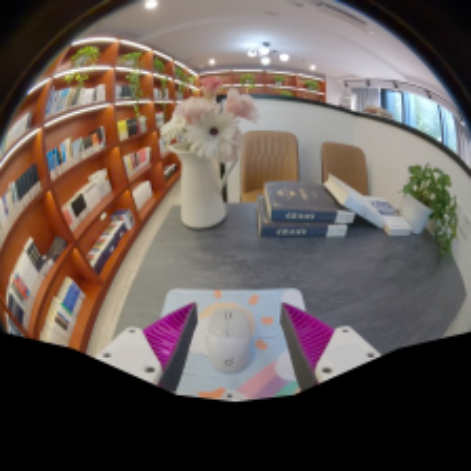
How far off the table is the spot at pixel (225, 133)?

242 mm

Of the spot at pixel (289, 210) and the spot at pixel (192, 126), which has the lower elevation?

the spot at pixel (289, 210)

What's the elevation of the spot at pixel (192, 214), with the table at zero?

40 mm

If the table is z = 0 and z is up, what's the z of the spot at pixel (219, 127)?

252 mm

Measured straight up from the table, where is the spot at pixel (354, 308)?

0 mm

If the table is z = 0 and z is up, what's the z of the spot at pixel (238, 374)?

0 mm

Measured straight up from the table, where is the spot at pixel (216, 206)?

48 mm

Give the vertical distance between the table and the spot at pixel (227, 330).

44 mm

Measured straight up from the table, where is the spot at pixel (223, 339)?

47 mm

